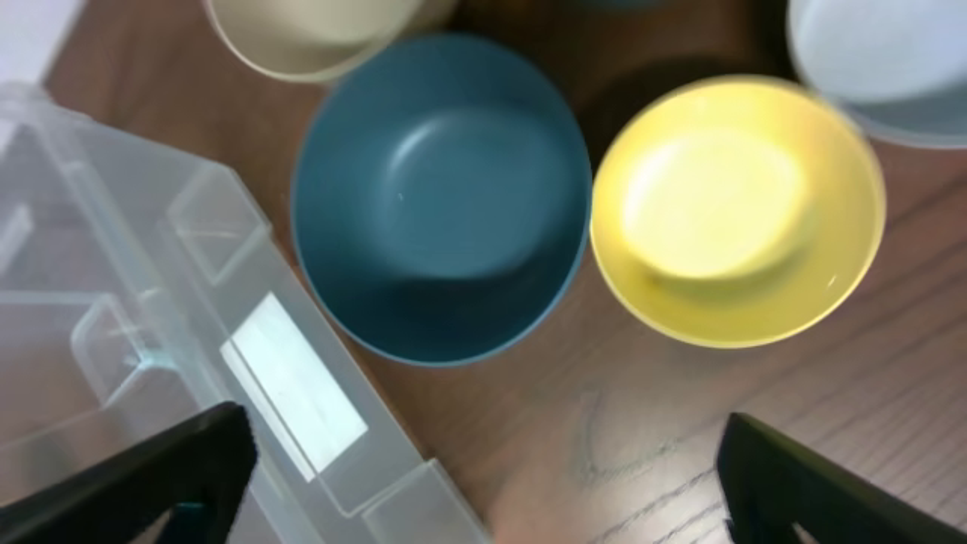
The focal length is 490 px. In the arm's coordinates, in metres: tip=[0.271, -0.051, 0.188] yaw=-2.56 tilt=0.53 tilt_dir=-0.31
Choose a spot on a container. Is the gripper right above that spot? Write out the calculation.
Container: pixel (162, 322)
Going straight down, the gripper lands at: (599, 323)
Offset right in the picture ~ -0.173 m
Offset up in the picture ~ 0.007 m
Picture right, in the arm's axes = (cos(yaw), sin(yaw)) = (cos(-2.56), sin(-2.56)) = (-0.836, -0.549)
Picture up, in the arm's axes = (-sin(yaw), cos(yaw)) = (0.549, -0.836)
Move = offset right * picture right + offset up * picture up = -0.173 * (-0.836, -0.549) + 0.007 * (0.549, -0.836) = (0.148, 0.089) m
New position = tip + move = (0.271, -0.051) + (0.148, 0.089) = (0.419, 0.038) m
Distance to move = sqrt(0.148**2 + 0.089**2) = 0.173 m
Lined up (within 0.02 m)? 0.173 >= 0.02, so no
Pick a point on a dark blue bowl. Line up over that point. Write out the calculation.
Dark blue bowl: pixel (441, 191)
Going straight down, the gripper lands at: (599, 323)
Offset right in the picture ~ -0.097 m
Offset up in the picture ~ 0.078 m
Picture right, in the arm's axes = (cos(yaw), sin(yaw)) = (cos(-2.56), sin(-2.56)) = (-0.836, -0.549)
Picture up, in the arm's axes = (-sin(yaw), cos(yaw)) = (0.549, -0.836)
Move = offset right * picture right + offset up * picture up = -0.097 * (-0.836, -0.549) + 0.078 * (0.549, -0.836) = (0.124, -0.012) m
New position = tip + move = (0.271, -0.051) + (0.124, -0.012) = (0.395, -0.063) m
Distance to move = sqrt(0.124**2 + (-0.012)**2) = 0.125 m
Lined up to begin with (within 0.02 m)? 0.125 >= 0.02, so no
